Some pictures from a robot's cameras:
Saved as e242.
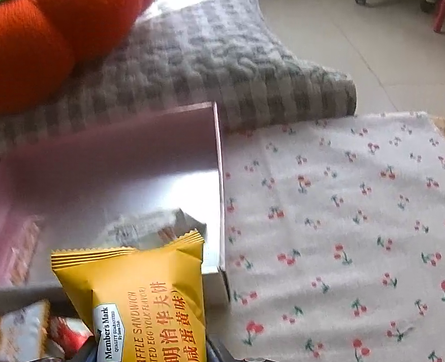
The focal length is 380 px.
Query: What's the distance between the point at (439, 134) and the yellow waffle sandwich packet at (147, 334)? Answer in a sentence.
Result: The real-world distance between the point at (439, 134) and the yellow waffle sandwich packet at (147, 334) is approximately 0.379 m.
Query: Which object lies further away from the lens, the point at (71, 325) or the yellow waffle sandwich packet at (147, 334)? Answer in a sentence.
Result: From the camera's viewpoint, the farther of the point at (71, 325) and the yellow waffle sandwich packet at (147, 334) is the point at (71, 325).
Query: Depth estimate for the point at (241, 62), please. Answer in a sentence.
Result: The distance between the camera and the point at (241, 62) comes out to 0.400 m.
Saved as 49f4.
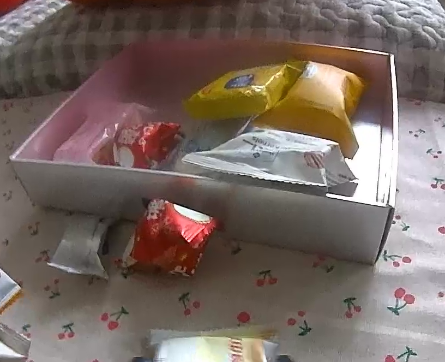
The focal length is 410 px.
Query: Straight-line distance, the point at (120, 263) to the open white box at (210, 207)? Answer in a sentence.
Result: The real-world distance between the point at (120, 263) and the open white box at (210, 207) is approximately 0.066 m.
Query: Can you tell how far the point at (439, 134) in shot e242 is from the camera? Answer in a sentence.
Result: The point at (439, 134) in shot e242 has a depth from the camera of 0.363 m.
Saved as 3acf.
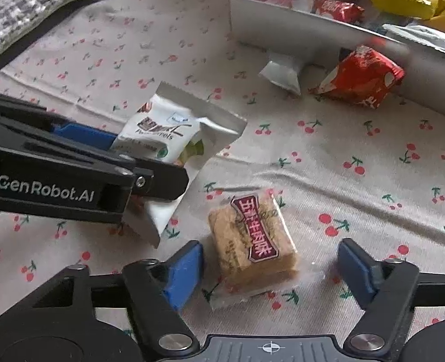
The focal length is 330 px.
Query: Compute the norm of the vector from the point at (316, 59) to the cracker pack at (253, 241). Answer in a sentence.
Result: As the crow flies, the point at (316, 59) to the cracker pack at (253, 241) is 0.175 m.
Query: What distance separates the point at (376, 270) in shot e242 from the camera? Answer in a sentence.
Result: Seen from the camera, the point at (376, 270) in shot e242 lies at a depth of 0.263 m.
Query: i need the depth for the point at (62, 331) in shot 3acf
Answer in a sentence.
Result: The point at (62, 331) in shot 3acf is at a depth of 0.060 m.
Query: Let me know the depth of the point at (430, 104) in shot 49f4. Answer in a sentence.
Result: From the lens, the point at (430, 104) in shot 49f4 is about 0.335 m away.
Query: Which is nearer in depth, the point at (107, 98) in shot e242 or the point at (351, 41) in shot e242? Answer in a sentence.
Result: Of the two, the point at (107, 98) in shot e242 and the point at (351, 41) in shot e242, the one nearest the camera is the point at (107, 98) in shot e242.
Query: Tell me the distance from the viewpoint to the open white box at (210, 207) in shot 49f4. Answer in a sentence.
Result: The open white box at (210, 207) in shot 49f4 is at a depth of 0.227 m.
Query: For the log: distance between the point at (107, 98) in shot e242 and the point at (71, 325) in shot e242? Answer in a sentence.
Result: The segment joining the point at (107, 98) in shot e242 and the point at (71, 325) in shot e242 has a length of 0.261 m.
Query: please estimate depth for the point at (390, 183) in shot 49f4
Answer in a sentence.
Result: The depth of the point at (390, 183) in shot 49f4 is 0.200 m.
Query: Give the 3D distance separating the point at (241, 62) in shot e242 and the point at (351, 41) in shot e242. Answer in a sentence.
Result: The distance of the point at (241, 62) in shot e242 from the point at (351, 41) in shot e242 is about 1.012 m.
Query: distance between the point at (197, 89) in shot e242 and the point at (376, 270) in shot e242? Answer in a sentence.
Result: The vector from the point at (197, 89) in shot e242 to the point at (376, 270) in shot e242 has a length of 0.250 m.
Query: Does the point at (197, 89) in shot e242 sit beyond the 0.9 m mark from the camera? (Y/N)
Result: N
